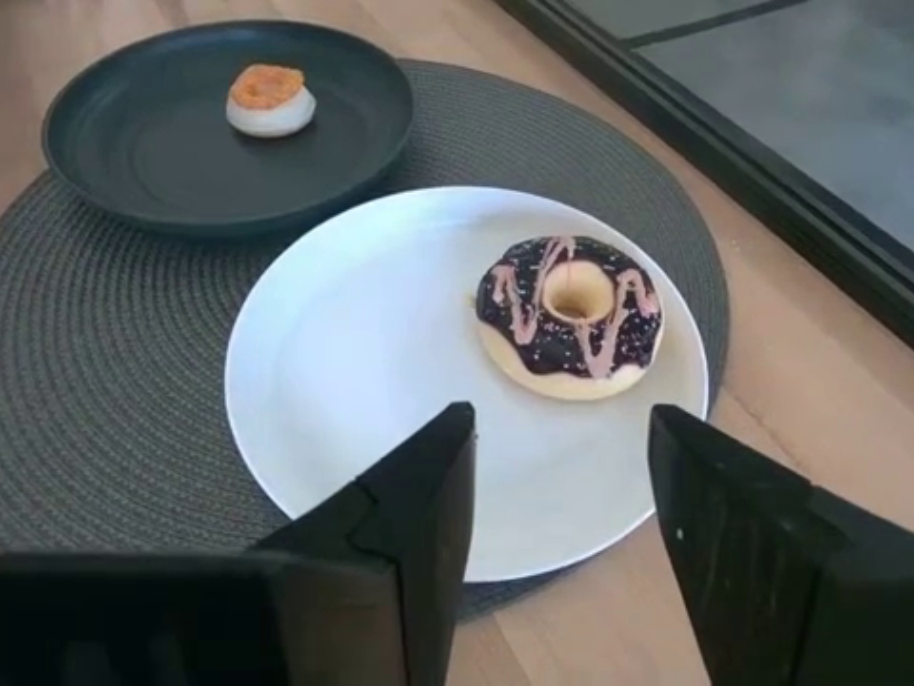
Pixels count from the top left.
**If the chocolate donut at column 568, row 313 is struck on the side facing away from the orange mini donut at column 267, row 100, which way does it get knocked from the camera's view, left or right?**
left

**A vertical partition drawn in the image halfway between the orange mini donut at column 267, row 100 and the chocolate donut at column 568, row 313 splits the picture in two. Which part holds the orange mini donut at column 267, row 100: right or left?**
left

